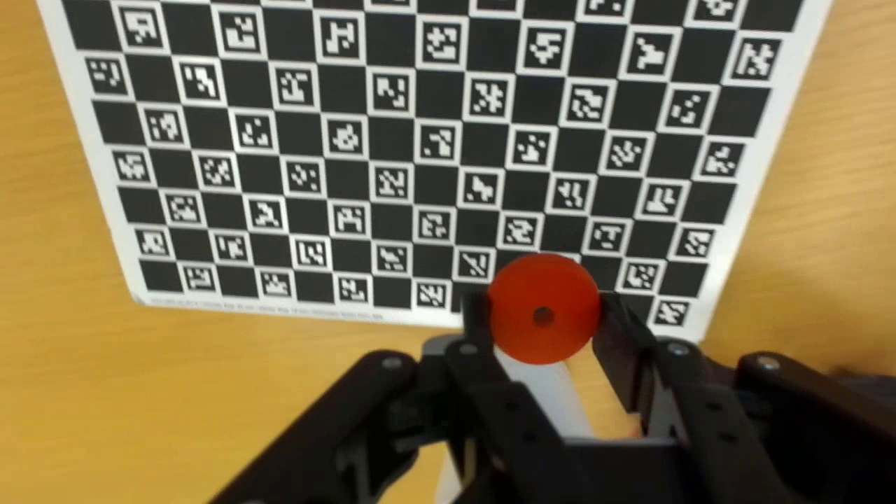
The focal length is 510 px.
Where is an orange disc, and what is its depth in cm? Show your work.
Pixel: (542, 291)
Endpoints: (540, 254), (548, 363)
Size in the image = √((548 − 540)² + (363 − 254)²) = 109 px
Actual size ≈ 3.6 cm
Depth = focal length × actual size ÷ size in the image = 510 × 3.6 ÷ 109 = 16.8 cm
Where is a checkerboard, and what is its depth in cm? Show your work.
Pixel: (350, 148)
Endpoints: (91, 170), (766, 170)
Size in the image = 766 − 91 = 675 px
Actual size ≈ 29.9 cm
Depth = focal length × actual size ÷ size in the image = 510 × 29.9 ÷ 675 = 22.6 cm
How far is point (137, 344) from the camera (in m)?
0.296
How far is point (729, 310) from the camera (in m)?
0.262
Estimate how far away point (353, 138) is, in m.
0.221
